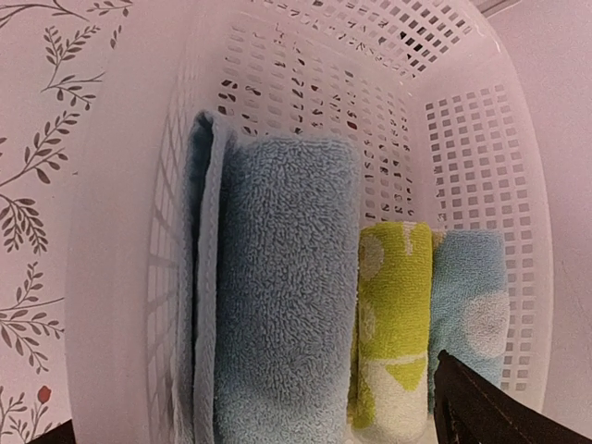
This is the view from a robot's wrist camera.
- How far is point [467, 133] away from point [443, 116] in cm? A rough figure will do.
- 3cm
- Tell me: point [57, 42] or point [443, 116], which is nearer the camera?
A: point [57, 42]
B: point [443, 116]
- A
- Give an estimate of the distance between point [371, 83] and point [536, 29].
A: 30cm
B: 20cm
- B
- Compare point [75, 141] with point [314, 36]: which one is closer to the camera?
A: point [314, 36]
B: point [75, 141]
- B
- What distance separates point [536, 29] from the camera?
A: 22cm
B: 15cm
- A
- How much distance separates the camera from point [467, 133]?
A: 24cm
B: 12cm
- A
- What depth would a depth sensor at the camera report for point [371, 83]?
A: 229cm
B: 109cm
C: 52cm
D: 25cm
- D
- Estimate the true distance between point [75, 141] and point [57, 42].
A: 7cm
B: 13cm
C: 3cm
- A
